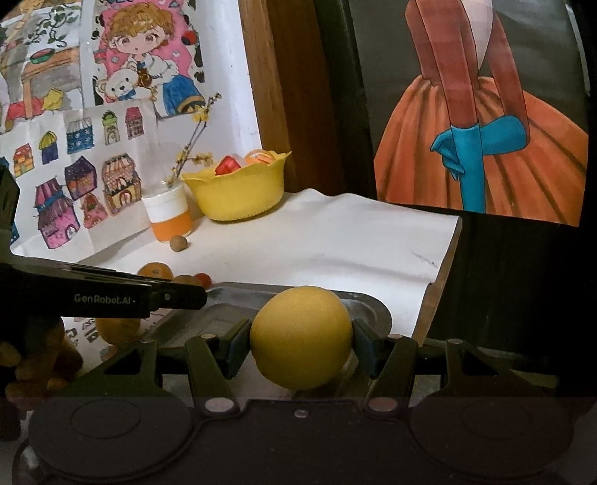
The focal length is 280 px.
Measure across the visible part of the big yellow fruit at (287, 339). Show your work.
Real span ≈ 4.6 cm
Endpoints: (251, 344), (352, 332)
Span in the image = √((352 − 251)² + (344 − 332)²) = 102 px
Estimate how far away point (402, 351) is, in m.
0.082
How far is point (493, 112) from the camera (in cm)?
46.6
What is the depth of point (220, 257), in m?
0.382
